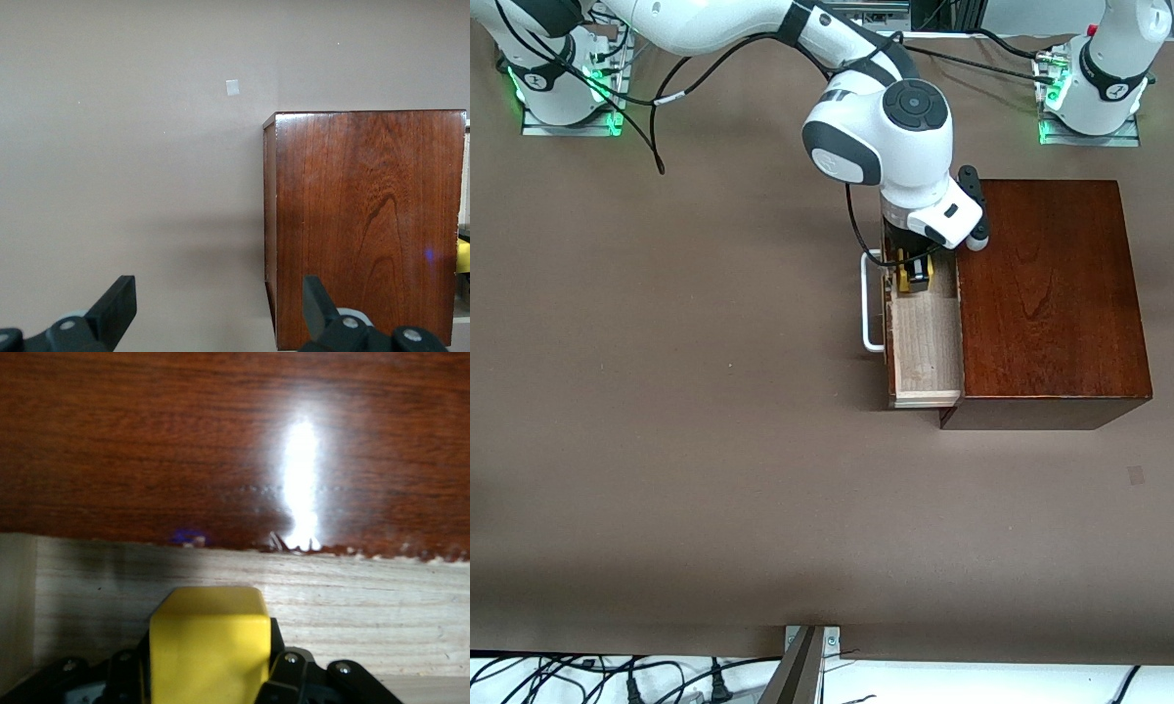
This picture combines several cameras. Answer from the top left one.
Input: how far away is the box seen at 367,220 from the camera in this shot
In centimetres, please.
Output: 39.0 cm.
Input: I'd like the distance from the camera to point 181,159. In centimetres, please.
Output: 58.7 cm.
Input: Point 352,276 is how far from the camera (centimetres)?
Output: 39.9 cm.
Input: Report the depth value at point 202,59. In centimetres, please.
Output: 56.6 cm.
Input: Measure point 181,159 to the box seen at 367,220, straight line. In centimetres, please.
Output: 36.8 cm.
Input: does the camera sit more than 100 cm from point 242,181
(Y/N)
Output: N.
